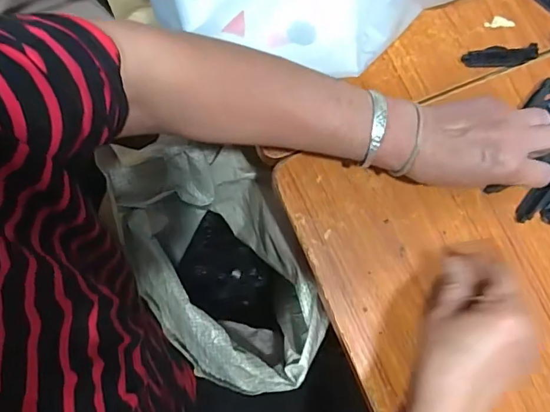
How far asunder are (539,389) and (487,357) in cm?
15.2

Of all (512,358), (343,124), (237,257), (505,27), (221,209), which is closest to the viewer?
(512,358)

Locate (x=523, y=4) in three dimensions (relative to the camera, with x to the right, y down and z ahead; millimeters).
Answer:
(260, -211, 483)

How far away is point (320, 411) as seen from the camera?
569 mm

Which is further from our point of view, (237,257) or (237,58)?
(237,257)

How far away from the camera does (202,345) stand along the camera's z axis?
0.478m

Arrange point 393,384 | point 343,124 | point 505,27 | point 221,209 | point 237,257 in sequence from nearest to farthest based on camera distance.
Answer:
point 343,124 → point 393,384 → point 505,27 → point 221,209 → point 237,257

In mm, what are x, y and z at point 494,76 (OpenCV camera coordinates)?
(220, -130, 464)

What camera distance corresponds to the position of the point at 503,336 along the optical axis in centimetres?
30.5

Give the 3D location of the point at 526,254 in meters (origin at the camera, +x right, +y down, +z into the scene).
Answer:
(0.234, 0.045, 0.430)

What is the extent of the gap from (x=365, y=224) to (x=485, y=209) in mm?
116

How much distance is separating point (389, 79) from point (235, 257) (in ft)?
1.300

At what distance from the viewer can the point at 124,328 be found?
333mm

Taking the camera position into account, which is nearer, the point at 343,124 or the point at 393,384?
the point at 343,124

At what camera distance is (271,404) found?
1.891 feet

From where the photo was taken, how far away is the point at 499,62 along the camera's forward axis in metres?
0.463

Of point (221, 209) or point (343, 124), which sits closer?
point (343, 124)

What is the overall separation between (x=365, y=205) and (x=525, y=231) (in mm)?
151

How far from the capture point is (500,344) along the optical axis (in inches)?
11.98

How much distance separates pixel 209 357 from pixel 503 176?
33.0 cm

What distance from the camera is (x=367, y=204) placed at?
0.436 metres

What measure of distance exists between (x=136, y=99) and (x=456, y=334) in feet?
0.898

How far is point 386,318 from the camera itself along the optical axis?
16.38 inches
